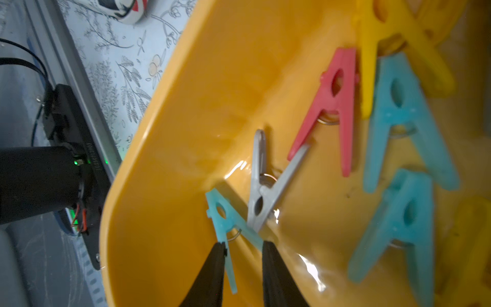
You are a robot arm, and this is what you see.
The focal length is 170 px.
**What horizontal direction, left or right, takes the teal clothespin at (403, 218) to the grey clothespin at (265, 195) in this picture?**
left

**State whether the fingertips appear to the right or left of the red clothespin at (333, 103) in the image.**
left

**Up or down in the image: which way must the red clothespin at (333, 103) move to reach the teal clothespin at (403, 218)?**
down

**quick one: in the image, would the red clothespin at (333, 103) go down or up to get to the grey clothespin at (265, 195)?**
down

